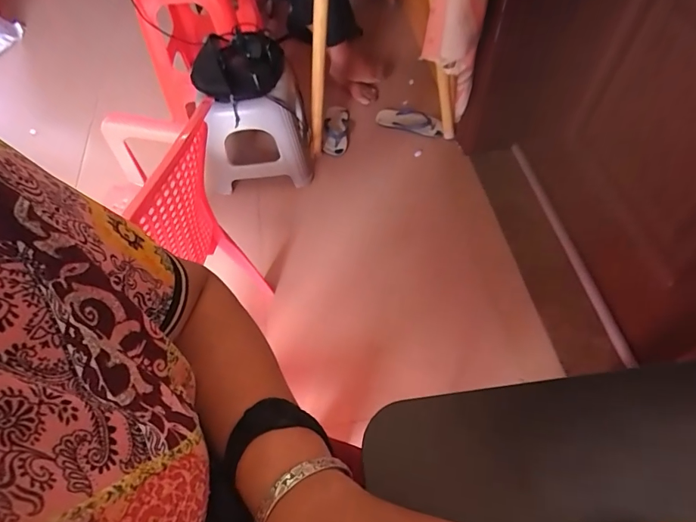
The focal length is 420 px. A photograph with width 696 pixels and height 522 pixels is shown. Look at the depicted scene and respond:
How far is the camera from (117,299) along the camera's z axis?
22.0 cm

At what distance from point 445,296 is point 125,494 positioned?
4.404 ft

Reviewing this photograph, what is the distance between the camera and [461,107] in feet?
4.046

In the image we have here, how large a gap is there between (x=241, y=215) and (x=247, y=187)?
3.69 inches

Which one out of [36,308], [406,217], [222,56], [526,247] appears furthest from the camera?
[406,217]

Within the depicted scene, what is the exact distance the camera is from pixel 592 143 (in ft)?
3.986

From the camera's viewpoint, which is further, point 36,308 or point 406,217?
point 406,217

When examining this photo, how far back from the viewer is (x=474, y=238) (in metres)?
1.468

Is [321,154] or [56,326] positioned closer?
[56,326]

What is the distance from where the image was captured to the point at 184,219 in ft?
2.035

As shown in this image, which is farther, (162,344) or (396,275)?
(396,275)

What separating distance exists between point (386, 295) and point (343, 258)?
0.210 metres

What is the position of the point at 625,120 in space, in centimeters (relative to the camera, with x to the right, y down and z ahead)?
(72.3, -36.6, 110.4)

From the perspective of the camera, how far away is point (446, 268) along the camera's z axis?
151.3 cm

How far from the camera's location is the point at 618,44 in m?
0.903

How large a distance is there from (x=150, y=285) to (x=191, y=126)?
0.448 meters

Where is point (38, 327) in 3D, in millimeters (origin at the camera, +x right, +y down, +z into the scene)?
(-133, 29, 182)

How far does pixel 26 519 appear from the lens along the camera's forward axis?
0.154 m

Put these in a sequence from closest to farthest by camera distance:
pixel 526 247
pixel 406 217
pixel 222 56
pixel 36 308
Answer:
pixel 36 308 → pixel 222 56 → pixel 526 247 → pixel 406 217

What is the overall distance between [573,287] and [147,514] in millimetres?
1323

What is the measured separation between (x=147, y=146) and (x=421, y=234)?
932 millimetres

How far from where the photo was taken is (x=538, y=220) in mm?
1348

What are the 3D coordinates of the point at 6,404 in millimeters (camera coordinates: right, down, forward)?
(-126, 53, 156)
